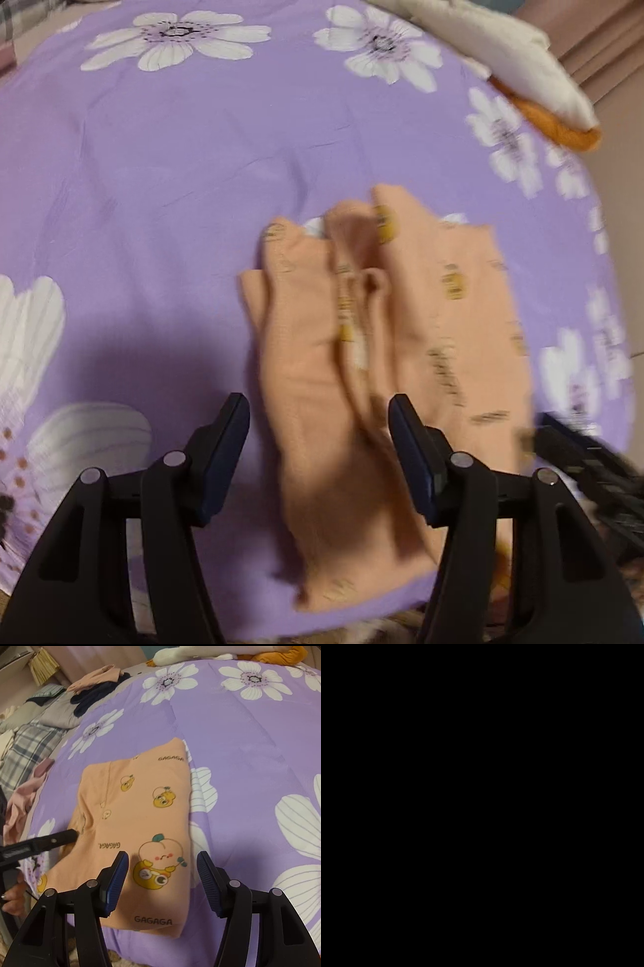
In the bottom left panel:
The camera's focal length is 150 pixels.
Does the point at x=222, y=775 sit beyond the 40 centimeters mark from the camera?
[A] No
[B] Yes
[A]
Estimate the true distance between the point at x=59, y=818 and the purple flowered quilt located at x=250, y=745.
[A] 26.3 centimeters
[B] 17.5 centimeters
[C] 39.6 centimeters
[C]
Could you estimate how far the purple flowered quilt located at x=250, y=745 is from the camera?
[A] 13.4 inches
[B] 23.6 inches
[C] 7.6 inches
[C]
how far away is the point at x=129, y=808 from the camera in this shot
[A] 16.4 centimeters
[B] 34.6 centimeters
[A]
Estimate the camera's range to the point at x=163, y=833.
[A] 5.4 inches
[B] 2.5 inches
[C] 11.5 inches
[A]
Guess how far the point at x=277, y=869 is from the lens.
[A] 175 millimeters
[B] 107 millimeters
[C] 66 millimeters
[B]
